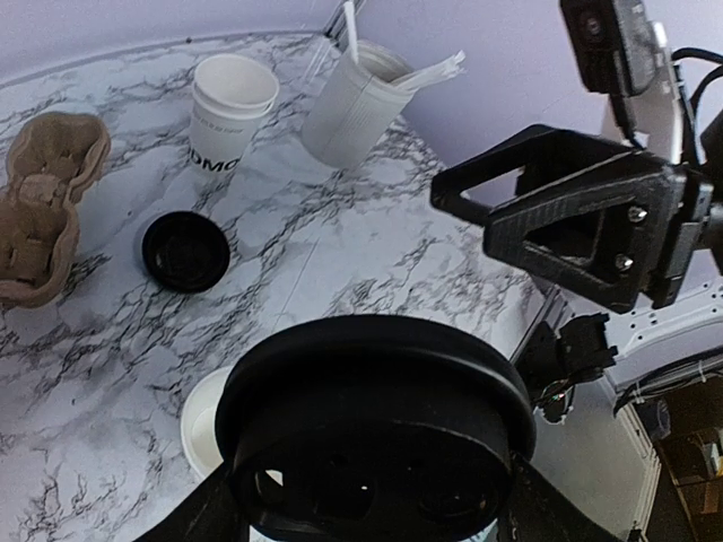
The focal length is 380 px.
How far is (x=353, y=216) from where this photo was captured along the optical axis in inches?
19.72

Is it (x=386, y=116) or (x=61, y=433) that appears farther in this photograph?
(x=386, y=116)

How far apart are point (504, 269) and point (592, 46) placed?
0.523m

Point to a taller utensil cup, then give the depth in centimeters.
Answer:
(353,107), 43.8 centimeters

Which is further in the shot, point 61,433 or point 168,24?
point 168,24

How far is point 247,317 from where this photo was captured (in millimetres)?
369

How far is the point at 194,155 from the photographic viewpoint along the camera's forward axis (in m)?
0.387

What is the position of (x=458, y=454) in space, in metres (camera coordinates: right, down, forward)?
(0.018, 0.036, 0.070)

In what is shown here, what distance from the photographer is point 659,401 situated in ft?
6.431

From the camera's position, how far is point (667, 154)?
0.132 m

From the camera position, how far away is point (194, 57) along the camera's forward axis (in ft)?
1.598

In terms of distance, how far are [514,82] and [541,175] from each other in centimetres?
52.3

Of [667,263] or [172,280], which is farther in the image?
[172,280]

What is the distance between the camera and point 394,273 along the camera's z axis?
1.618 feet

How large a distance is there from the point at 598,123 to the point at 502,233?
563mm

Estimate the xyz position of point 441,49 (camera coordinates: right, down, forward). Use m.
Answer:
(0.138, -0.438, 0.630)

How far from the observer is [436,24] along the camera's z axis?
0.610 meters

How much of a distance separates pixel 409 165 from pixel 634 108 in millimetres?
498
